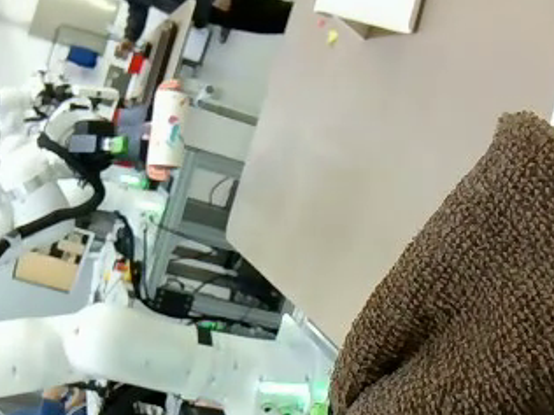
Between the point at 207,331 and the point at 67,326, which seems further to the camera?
the point at 207,331

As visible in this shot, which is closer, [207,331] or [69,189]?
[207,331]

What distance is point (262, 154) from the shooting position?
1.052 meters

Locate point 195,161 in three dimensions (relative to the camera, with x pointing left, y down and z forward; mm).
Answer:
(293, -167, 2300)

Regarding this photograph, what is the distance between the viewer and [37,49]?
5363 mm

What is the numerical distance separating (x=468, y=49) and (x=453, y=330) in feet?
1.692

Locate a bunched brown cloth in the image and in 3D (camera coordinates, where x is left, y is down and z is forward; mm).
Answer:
(539, 310), at (-45, 17, 101)

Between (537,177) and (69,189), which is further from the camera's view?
(69,189)

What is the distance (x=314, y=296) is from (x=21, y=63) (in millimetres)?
5330

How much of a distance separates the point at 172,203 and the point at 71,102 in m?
1.255

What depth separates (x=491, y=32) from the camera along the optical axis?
0.545 m

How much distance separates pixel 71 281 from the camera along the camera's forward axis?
3.163m

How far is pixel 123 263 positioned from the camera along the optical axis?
97.89 inches

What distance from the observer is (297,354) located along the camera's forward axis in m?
0.989

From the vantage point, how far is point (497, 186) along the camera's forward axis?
10.8cm

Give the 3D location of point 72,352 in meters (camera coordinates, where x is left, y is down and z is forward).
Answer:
(0.274, 0.194, 0.815)

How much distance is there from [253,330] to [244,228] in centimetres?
147.6

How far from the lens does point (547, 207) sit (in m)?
0.103
